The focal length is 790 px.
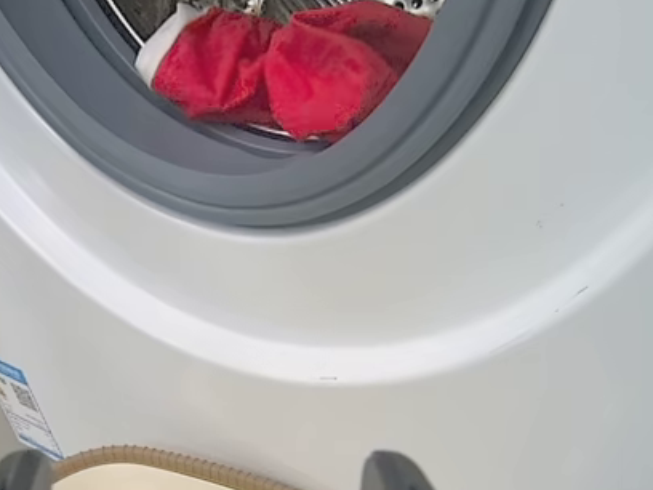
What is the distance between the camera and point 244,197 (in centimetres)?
36.4

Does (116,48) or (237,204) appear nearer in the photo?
(237,204)

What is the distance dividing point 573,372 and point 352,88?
6.36 inches

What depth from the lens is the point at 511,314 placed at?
0.306 meters

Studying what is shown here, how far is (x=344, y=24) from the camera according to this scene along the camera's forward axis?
15.26 inches

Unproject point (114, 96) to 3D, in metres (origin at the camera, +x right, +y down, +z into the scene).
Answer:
(-0.114, -0.080, 0.422)

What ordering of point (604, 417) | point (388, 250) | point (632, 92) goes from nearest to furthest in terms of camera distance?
point (632, 92), point (604, 417), point (388, 250)

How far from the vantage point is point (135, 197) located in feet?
1.359

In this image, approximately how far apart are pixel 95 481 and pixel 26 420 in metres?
0.162

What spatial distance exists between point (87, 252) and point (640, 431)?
1.004ft

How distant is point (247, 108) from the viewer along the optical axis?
423 millimetres

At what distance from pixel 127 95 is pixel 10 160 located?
0.087 m

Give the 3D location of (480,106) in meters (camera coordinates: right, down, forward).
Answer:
(0.051, -0.046, 0.288)

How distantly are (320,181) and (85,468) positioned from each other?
0.258 m

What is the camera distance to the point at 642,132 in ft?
0.843

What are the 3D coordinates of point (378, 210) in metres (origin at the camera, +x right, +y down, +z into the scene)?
(0.021, -0.013, 0.333)

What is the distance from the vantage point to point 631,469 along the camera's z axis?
0.988 ft

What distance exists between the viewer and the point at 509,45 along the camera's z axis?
10.67 inches

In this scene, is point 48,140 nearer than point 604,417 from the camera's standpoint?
No

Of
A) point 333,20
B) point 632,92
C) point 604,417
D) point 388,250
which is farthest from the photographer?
point 333,20

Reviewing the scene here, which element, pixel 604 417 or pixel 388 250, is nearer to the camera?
pixel 604 417

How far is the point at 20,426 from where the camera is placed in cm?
61.4

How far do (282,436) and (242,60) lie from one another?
0.662ft
